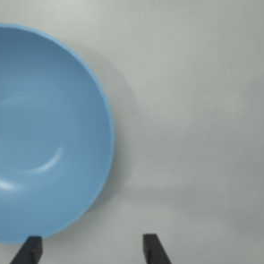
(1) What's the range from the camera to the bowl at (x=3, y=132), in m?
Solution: 0.211
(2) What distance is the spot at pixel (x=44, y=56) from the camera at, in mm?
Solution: 187
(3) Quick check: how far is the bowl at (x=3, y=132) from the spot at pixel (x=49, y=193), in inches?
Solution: 3.0
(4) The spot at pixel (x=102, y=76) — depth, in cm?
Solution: 22.1
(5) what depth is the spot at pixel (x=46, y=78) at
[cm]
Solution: 20.3
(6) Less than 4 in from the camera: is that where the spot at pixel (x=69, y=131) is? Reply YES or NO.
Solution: NO
